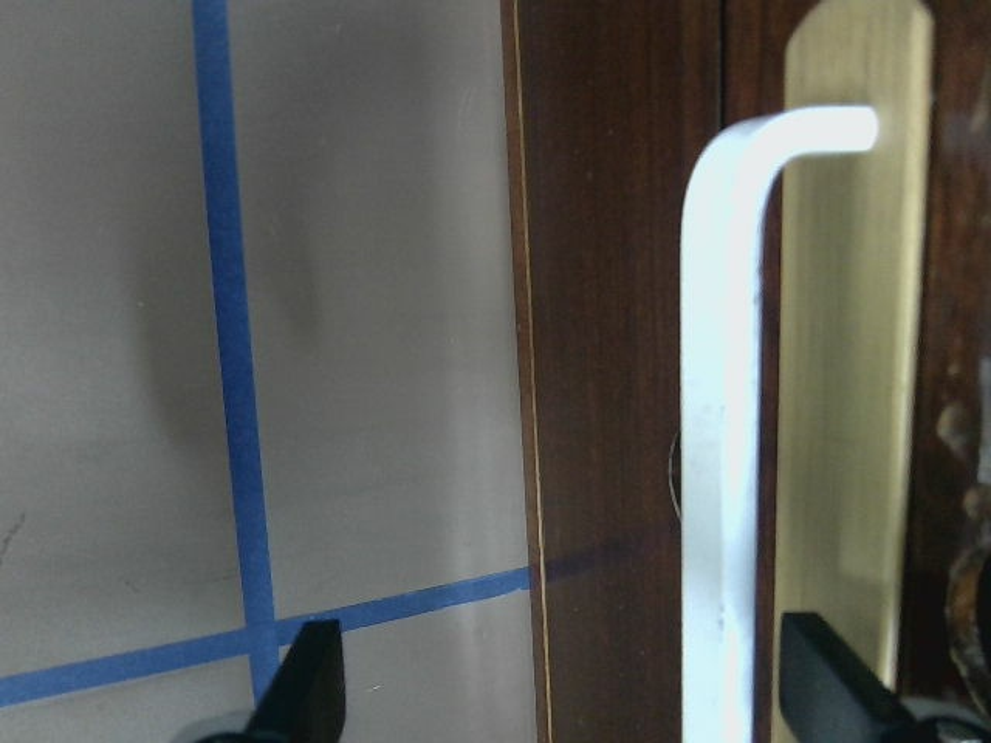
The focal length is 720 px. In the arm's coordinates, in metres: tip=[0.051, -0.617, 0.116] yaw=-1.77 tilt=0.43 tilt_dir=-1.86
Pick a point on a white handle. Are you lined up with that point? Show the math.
White handle: at (720, 463)
Where the gripper would land: (403, 487)
Error right in the image ≈ 0.014 m
Error up in the image ≈ 0.046 m
Image right, in the arm's axes = (cos(yaw), sin(yaw)) = (cos(-1.77), sin(-1.77)) = (-0.198, -0.980)
Image up, in the arm's axes = (-sin(yaw), cos(yaw)) = (0.980, -0.198)
Move = error right · image right + error up · image up = 0.014 · (-0.198, -0.980) + 0.046 · (0.980, -0.198) = (0.042, -0.023) m
Target = tip + move = (0.051, -0.617) + (0.042, -0.023) = (0.093, -0.640) m
Length of the move = √(0.042² + (-0.023)²) = 0.048 m
Lined up (within 0.02 m)? 0.048 ≥ 0.02, so no
